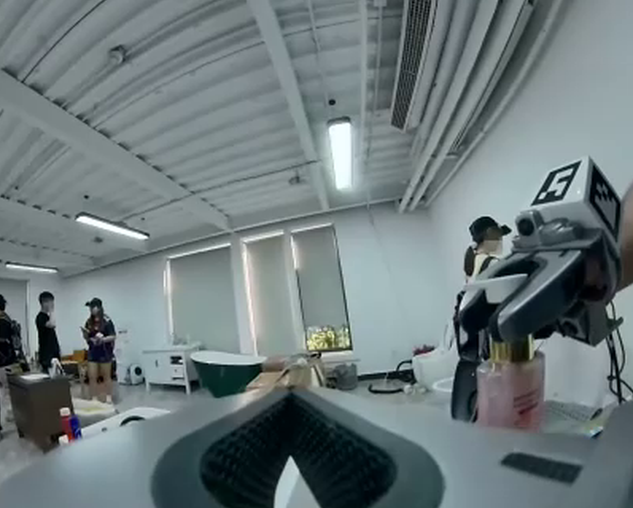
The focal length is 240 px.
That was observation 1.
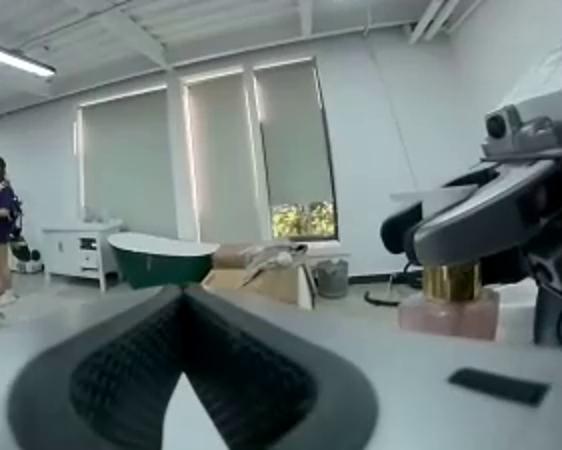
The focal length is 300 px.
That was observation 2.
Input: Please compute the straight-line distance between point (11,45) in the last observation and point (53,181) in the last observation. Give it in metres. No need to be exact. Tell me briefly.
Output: About 2.3 m apart.
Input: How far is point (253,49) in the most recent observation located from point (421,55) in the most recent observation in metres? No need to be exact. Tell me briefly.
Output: Close to 1.9 m.
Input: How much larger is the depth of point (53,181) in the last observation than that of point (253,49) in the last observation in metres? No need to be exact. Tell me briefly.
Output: Point (53,181) in the last observation sits 0.6 m further back.
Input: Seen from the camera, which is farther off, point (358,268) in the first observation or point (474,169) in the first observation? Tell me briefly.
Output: I think point (358,268) in the first observation.
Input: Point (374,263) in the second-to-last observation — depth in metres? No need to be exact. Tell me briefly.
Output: The camera is 3.9 m from point (374,263) in the second-to-last observation.
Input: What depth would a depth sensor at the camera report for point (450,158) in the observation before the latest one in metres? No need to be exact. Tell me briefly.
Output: It's about 2.6 m away.
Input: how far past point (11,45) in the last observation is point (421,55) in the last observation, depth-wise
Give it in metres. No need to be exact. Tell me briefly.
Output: 1.2 m more distance.
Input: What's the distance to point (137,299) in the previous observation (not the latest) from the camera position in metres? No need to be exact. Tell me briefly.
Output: About 4.2 m from the camera.
